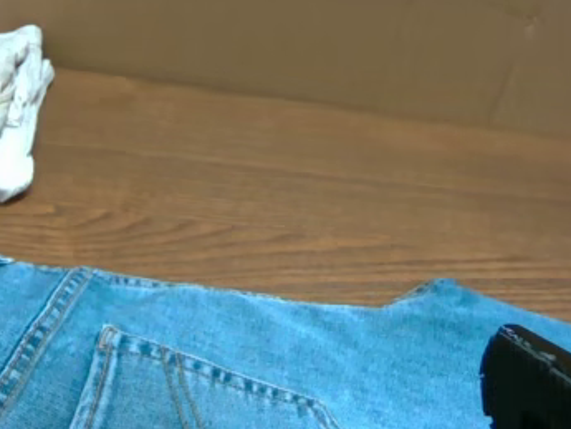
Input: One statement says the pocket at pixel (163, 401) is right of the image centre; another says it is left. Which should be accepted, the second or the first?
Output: the second
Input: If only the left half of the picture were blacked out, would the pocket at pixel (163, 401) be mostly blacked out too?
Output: yes
